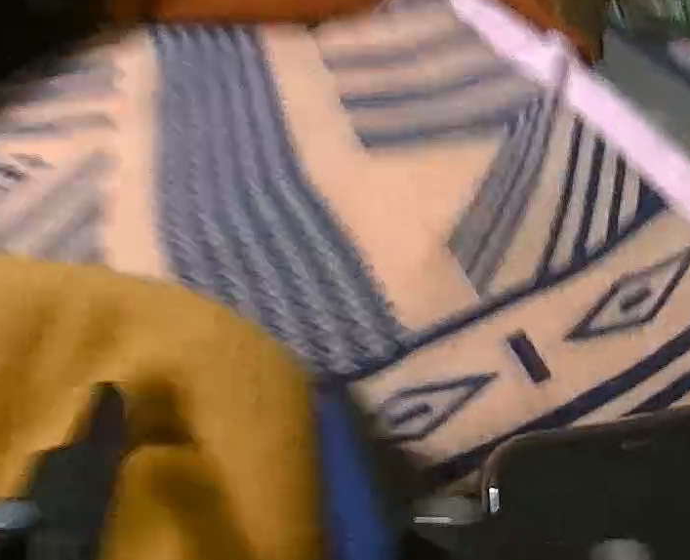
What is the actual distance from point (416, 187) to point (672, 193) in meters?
0.098

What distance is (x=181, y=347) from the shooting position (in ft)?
0.505

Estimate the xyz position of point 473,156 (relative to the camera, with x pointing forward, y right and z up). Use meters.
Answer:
(0.227, 0.051, 0.047)

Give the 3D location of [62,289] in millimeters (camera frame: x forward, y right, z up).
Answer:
(177, -89, -3)

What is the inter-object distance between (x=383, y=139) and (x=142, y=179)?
0.108m

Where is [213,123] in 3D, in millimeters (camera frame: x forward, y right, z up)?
(272, -61, 74)

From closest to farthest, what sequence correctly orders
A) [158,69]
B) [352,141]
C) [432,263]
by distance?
[432,263], [352,141], [158,69]

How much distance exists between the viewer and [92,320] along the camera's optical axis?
169mm

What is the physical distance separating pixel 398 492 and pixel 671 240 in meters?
0.145

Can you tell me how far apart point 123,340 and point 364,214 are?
0.332 ft

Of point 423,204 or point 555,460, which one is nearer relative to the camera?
point 555,460

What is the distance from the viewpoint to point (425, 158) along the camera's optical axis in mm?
232

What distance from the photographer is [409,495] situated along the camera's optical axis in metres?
0.085

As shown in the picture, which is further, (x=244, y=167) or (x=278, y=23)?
(x=278, y=23)

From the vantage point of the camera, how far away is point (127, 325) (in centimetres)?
16.7

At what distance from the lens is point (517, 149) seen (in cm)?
22.2

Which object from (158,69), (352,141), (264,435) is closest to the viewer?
(264,435)

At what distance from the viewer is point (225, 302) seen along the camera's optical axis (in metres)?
0.207

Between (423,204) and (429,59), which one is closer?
(423,204)

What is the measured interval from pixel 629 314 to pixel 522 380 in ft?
0.131

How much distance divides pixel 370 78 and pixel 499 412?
172 mm

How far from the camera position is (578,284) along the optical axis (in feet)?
0.595

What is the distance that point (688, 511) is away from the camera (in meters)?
0.124
